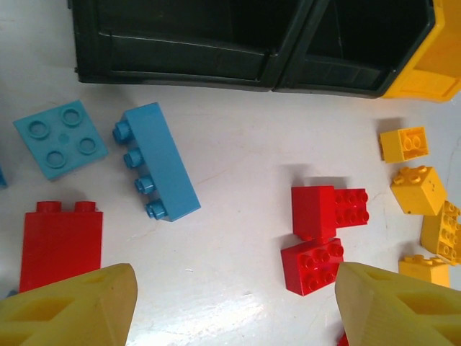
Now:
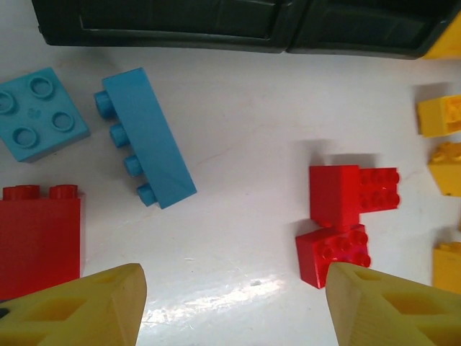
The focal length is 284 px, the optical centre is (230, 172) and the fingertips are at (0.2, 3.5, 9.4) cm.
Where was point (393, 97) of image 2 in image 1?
[359, 129]
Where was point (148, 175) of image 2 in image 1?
[160, 191]
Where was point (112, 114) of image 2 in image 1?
[128, 140]
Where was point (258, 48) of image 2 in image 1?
[250, 88]
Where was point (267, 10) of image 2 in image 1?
[258, 59]
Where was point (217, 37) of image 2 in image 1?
[217, 78]
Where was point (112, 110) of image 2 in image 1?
[130, 136]
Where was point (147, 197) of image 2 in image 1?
[157, 212]
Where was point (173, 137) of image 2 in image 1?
[182, 159]
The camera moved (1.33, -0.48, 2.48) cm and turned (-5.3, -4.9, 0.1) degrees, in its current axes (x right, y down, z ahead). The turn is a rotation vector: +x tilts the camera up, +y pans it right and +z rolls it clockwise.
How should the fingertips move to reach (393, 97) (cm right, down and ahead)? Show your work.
Match in image 1: (359, 129)
Lens distortion: small
With the camera's turn undone = (359, 129) rotated by (5.3, 4.9, -0.1) degrees = (392, 99)
Shift in y = 99 - 97 = 2 px, too small to triangulate
Depth by eye ≈ 23.8 cm
Right of the camera = (x - centre x) * depth / focal length = (393 - 230) * 23.8 / 284 = 13.7 cm
Down from the camera = (y - centre y) * depth / focal length = (97 - 172) * 23.8 / 284 = -6.3 cm
Offset = (right, down, depth) - fingertips = (13.7, -6.3, 23.8) - (0.2, 3.5, 9.4) = (13.5, -9.8, 14.4) cm
Is that point where the fingertips would close? no
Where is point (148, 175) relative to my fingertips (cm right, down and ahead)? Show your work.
Match in image 1: (160, 191)
Lens distortion: small
With the camera's turn undone = (160, 191) rotated by (5.3, 4.9, -0.1) degrees = (185, 165)
Shift in x = 185 - 148 = 37 px
Pixels from centre = 185 - 230 = -45 px
Depth = (focal length * move right - pixels from centre * move ahead) / shift = (284 * 1.33 - (-45) * 2.48) / 37 = (377.72 - (-111.6)) / 37 = 489.32 / 37 = 13.2 cm
Right of the camera = (x - centre x) * depth / focal length = (148 - 230) * 13.2 / 284 = -3.8 cm
Down from the camera = (y - centre y) * depth / focal length = (175 - 172) * 13.2 / 284 = 0.1 cm
Offset = (right, down, depth) - fingertips = (-3.8, 0.1, 13.2) - (0.2, 3.5, 9.4) = (-4.0, -3.4, 3.8) cm
Is that point where the fingertips would close? no
